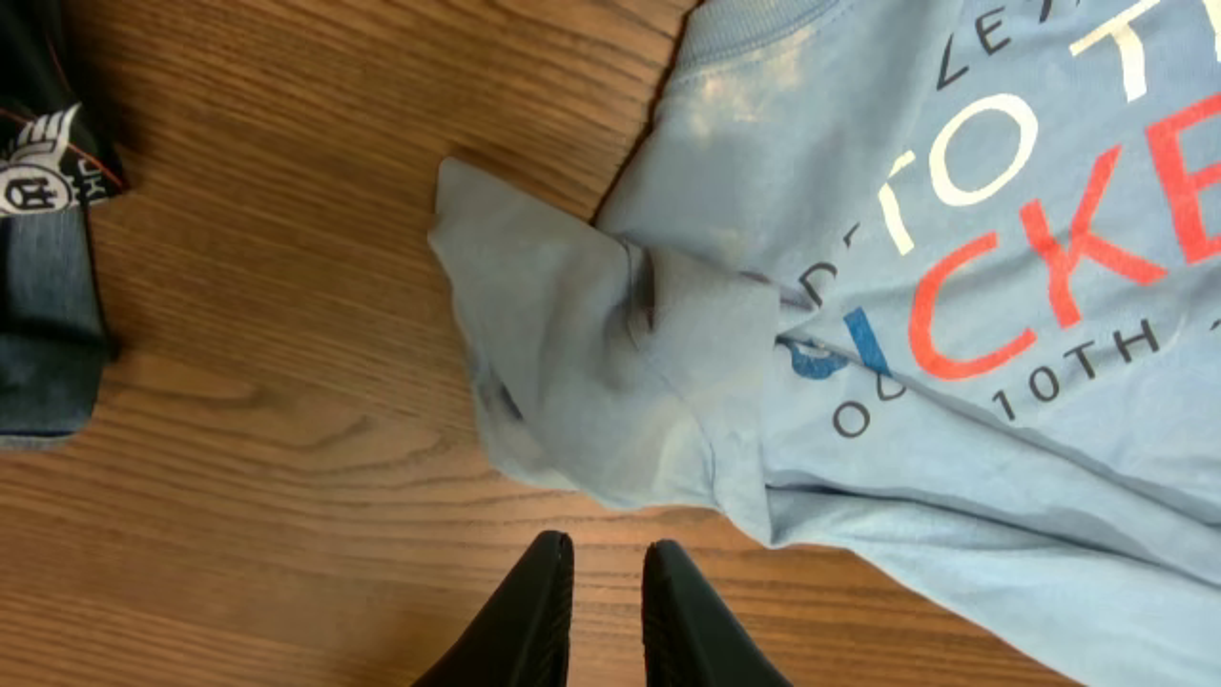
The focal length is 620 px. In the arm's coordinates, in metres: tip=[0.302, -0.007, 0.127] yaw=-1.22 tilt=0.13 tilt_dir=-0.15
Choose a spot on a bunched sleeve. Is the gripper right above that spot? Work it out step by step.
Bunched sleeve: pixel (563, 353)
Where the gripper would land: (587, 323)
Gap right in the picture ≈ -0.008 m
Gap up in the picture ≈ -0.011 m
Picture right, in the arm's axes = (cos(yaw), sin(yaw)) = (cos(-1.22), sin(-1.22)) = (0.344, -0.939)
Picture up, in the arm's axes = (-sin(yaw), cos(yaw)) = (0.939, 0.344)
Move = gap right × picture right + gap up × picture up = -0.008 × (0.344, -0.939) + (-0.011) × (0.939, 0.344) = (-0.013, 0.004) m
Goal = tip + move = (0.302, -0.007) + (-0.013, 0.004) = (0.289, -0.003) m
Length of the move = √((-0.013)² + 0.004²) = 0.014 m
Lined up (within 0.02 m)? 0.014 < 0.02, so yes
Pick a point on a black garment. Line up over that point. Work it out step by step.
Black garment: pixel (48, 134)
Where the gripper would land: (587, 323)
Gap right in the picture ≈ -0.145 m
Gap up in the picture ≈ 0.061 m
Picture right, in the arm's axes = (cos(yaw), sin(yaw)) = (cos(-1.22), sin(-1.22)) = (0.344, -0.939)
Picture up, in the arm's axes = (-sin(yaw), cos(yaw)) = (0.939, 0.344)
Move = gap right × picture right + gap up × picture up = -0.145 × (0.344, -0.939) + 0.061 × (0.939, 0.344) = (0.007, 0.157) m
Goal = tip + move = (0.302, -0.007) + (0.007, 0.157) = (0.309, 0.150) m
Length of the move = √(0.007² + 0.157²) = 0.157 m
Lined up before moving (within 0.02 m)? 0.157 ≥ 0.02, so no
